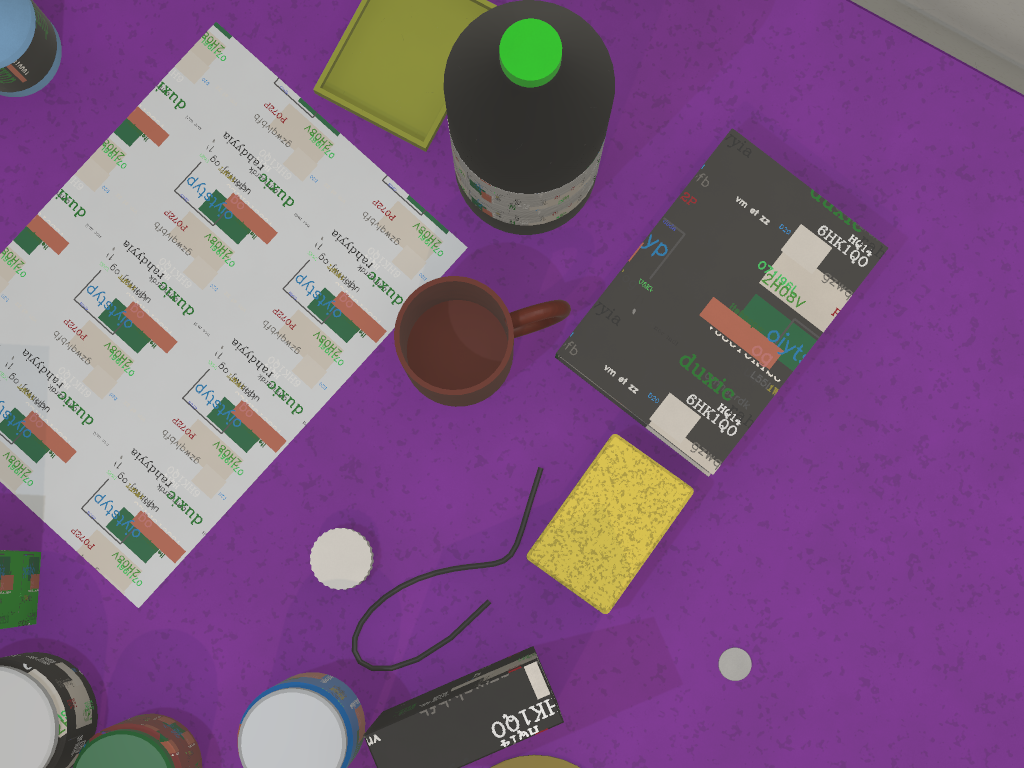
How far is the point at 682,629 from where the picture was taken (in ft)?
4.434

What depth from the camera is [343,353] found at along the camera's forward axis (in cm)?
136.4

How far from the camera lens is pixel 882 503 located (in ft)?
4.454

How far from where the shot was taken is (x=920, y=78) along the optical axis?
4.521 ft

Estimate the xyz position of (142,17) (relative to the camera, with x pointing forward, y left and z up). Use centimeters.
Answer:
(138.0, 22.9, 22.7)

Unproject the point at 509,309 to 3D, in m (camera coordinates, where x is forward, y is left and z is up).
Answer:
(1.367, 0.002, 0.046)

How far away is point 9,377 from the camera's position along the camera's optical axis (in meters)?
1.363

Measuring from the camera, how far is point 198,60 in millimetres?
1378

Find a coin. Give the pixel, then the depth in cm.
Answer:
[735,664], 134.8 cm

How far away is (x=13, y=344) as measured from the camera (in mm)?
1364

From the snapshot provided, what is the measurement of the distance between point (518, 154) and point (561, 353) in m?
0.228

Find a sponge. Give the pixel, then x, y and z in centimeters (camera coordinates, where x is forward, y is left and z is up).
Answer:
[610,524], at (132.0, -5.8, -8.3)

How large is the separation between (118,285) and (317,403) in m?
0.142

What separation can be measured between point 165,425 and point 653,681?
1.099 feet

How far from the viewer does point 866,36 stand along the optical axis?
1.380 meters
